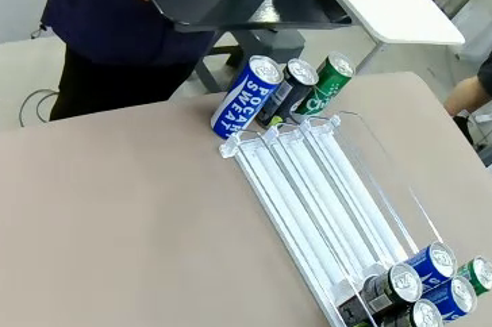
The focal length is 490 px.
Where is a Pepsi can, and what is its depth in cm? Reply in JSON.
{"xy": [434, 262], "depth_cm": 59.6}
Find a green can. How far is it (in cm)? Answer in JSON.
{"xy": [334, 73], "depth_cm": 72.2}
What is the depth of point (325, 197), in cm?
75.3
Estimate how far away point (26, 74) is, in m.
1.68
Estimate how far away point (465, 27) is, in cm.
339.6
